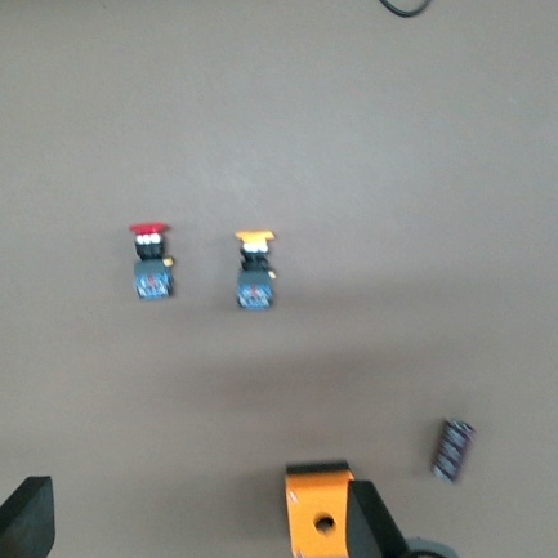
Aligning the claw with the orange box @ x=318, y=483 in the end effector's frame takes 9.9 centimetres right and 16.2 centimetres down.
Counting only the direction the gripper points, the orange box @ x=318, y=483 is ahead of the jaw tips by 34.2 centimetres.
